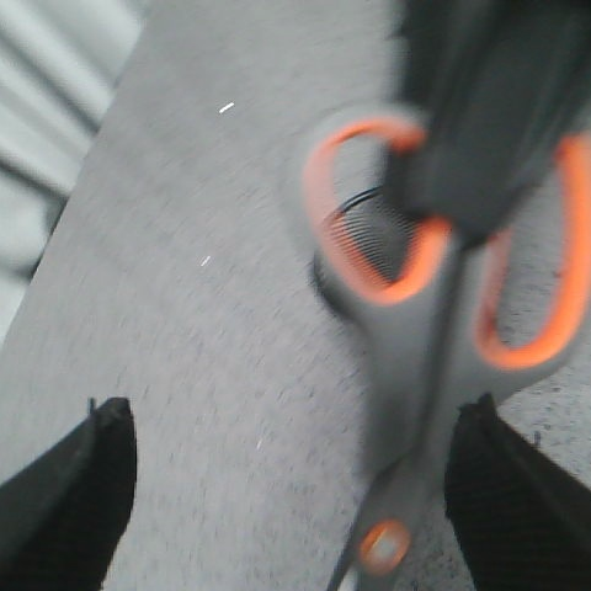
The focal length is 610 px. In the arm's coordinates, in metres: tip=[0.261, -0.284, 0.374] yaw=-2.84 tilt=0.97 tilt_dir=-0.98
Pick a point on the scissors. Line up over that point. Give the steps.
Scissors: pixel (424, 317)
Where the gripper would land: (360, 497)
Gap right in the picture ≈ 0.023 m
Gap up in the picture ≈ 0.038 m
Picture right, in the arm's axes = (cos(yaw), sin(yaw)) = (cos(-2.84), sin(-2.84)) = (-0.955, -0.297)
Picture up, in the arm's axes = (-sin(yaw), cos(yaw)) = (0.297, -0.955)
Move = gap right × picture right + gap up × picture up = 0.023 × (-0.955, -0.297) + 0.038 × (0.297, -0.955) = (-0.011, -0.043) m
New position = tip + move = (0.261, -0.284) + (-0.011, -0.043) = (0.250, -0.327) m
Length of the move = √((-0.011)² + (-0.043)²) = 0.044 m
Lined up before the move (within 0.02 m)? 0.044 ≥ 0.02, so no
